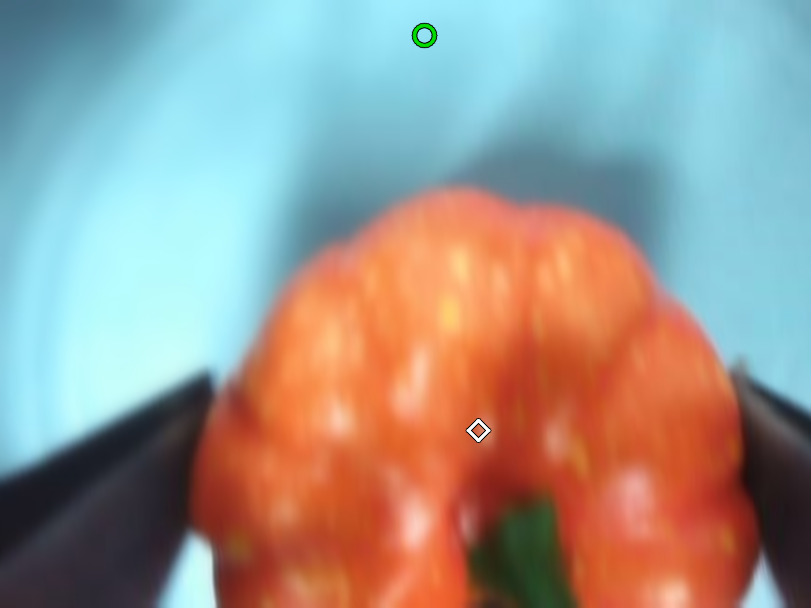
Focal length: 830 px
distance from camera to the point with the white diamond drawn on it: 10.2cm
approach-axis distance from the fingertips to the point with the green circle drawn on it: 4.5cm
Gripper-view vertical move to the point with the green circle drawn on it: up
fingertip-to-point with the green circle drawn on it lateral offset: left by 0.9cm
